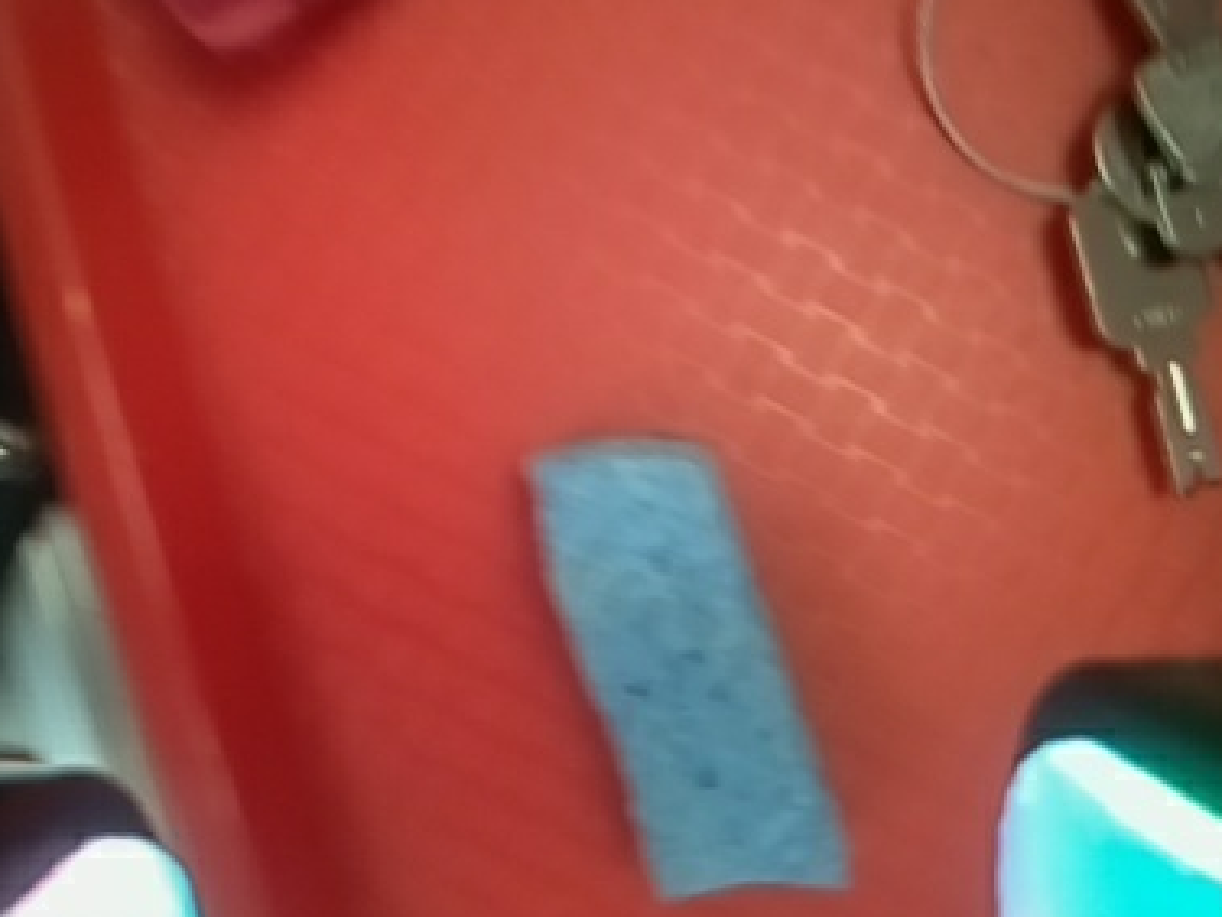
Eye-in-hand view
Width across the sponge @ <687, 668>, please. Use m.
Close to 0.027 meters.
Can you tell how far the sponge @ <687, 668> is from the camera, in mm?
I'd estimate 150 millimeters.
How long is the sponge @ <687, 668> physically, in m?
It comes to about 0.067 meters.
